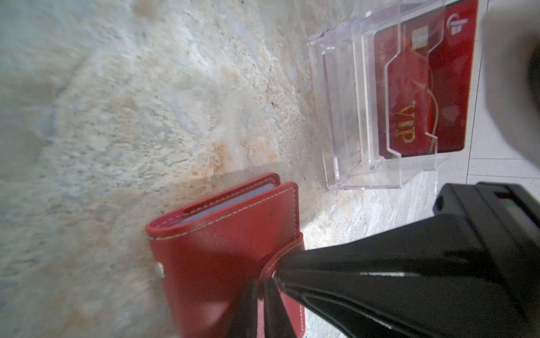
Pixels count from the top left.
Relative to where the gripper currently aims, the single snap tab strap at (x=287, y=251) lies 1.6 centimeters to the right and 0.5 centimeters up.
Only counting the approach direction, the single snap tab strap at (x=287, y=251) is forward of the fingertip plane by 1.7 centimeters.
